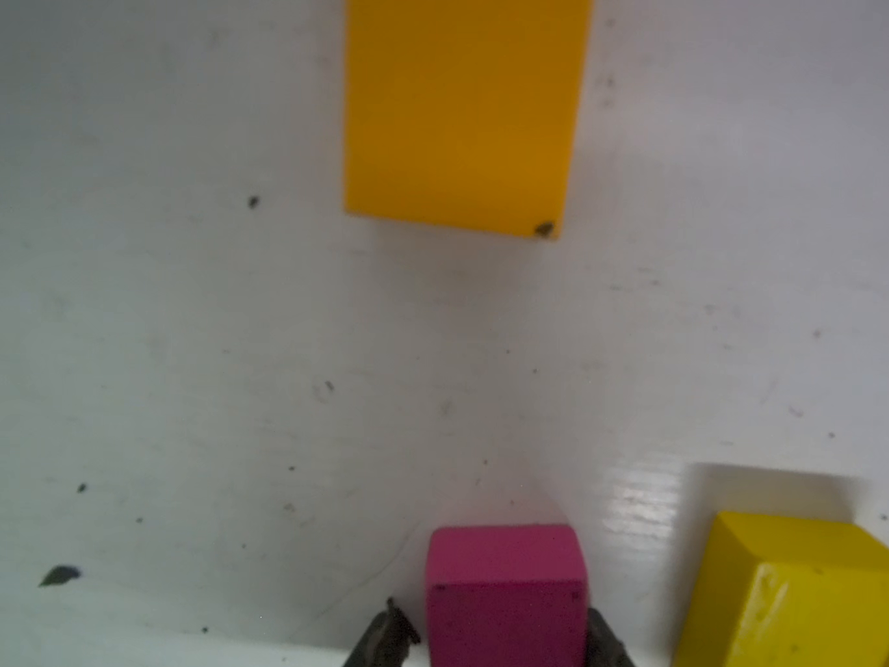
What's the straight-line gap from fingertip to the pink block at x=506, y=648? 1.9 cm.
